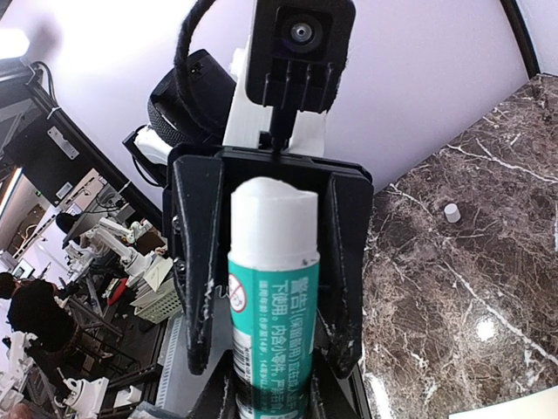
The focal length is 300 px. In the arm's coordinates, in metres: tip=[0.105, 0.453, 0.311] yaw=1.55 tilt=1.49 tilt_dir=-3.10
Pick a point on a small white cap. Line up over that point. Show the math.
Small white cap: at (451, 210)
Where the gripper would land: (272, 361)
Error right in the picture ~ 0.158 m
Error up in the picture ~ 0.313 m
Picture right, in the arm's axes = (cos(yaw), sin(yaw)) = (cos(1.55), sin(1.55)) = (0.021, 1.000)
Picture up, in the arm's axes = (-sin(yaw), cos(yaw)) = (-1.000, 0.021)
Move = error right * picture right + error up * picture up = 0.158 * (0.021, 1.000) + 0.313 * (-1.000, 0.021) = (-0.310, 0.165) m
New position = tip + move = (0.105, 0.453) + (-0.310, 0.165) = (-0.205, 0.618) m
Length of the move = sqrt((-0.310)**2 + 0.165**2) = 0.351 m
Lined up before moving (within 0.02 m)? 0.351 >= 0.02, so no
